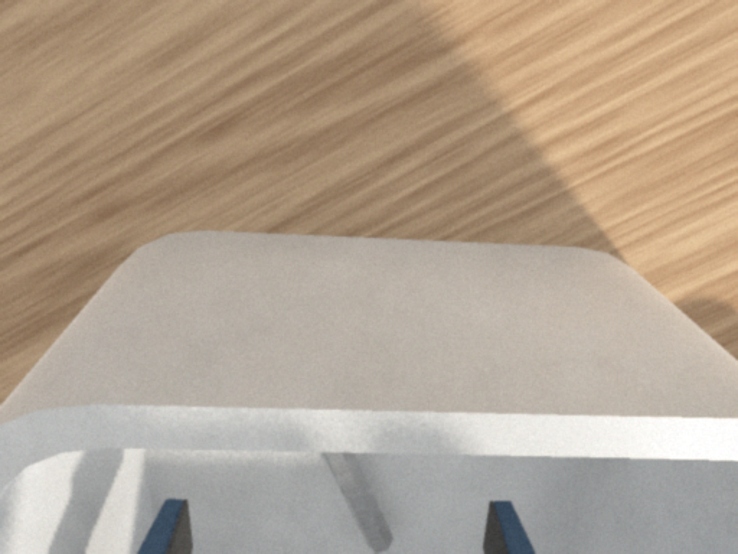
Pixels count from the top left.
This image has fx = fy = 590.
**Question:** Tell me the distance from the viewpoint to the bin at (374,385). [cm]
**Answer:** Around 8.4 centimetres

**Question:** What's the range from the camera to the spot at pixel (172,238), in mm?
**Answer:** Around 133 millimetres

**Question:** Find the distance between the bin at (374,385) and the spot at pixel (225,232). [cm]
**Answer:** Around 6.7 centimetres

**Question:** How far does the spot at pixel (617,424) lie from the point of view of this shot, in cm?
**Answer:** Around 8.2 centimetres

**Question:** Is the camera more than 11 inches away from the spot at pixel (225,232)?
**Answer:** No

